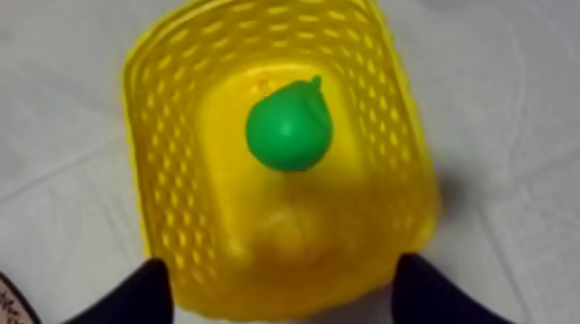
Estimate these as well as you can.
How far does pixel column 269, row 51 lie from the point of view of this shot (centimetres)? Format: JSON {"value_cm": 36.5}
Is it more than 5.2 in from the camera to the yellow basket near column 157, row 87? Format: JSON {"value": true}
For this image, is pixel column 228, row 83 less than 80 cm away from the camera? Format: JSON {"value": true}
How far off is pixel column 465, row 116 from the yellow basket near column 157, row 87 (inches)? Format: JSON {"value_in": 9.6}
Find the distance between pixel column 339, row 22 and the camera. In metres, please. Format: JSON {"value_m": 0.317}
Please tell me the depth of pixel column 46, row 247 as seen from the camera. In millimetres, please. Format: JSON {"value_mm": 373}
